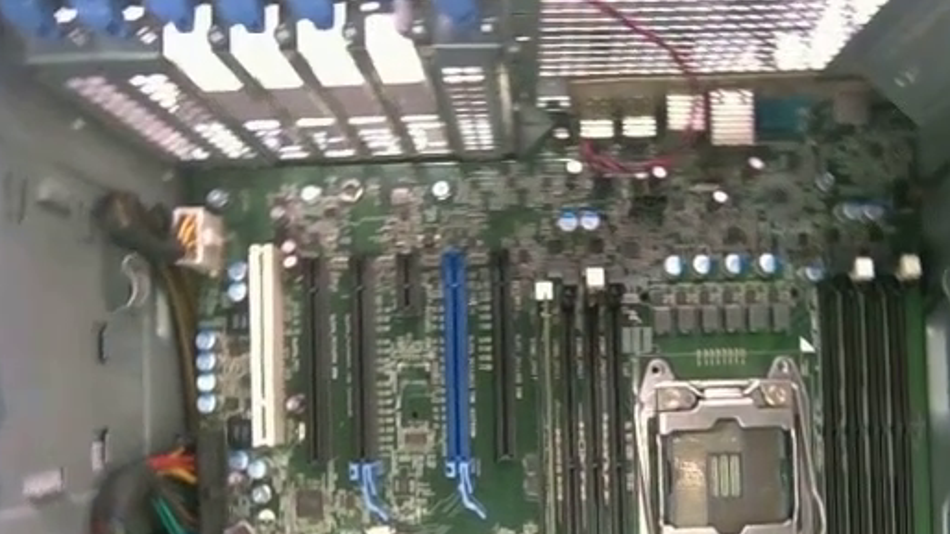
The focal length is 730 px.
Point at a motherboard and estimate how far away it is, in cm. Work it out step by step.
Pixel: (503, 390)
Opposite edges: (230, 456), (922, 426)
Apparent span = sqrt((922 - 230)**2 + (456 - 426)**2) = 693 px
True span ~ 30.2 cm
Distance from the camera = focal length * true span / apparent span = 730 * 30.2 / 693 = 31.8 cm
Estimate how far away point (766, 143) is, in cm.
32.2
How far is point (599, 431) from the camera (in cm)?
31.8
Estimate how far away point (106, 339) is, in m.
0.266
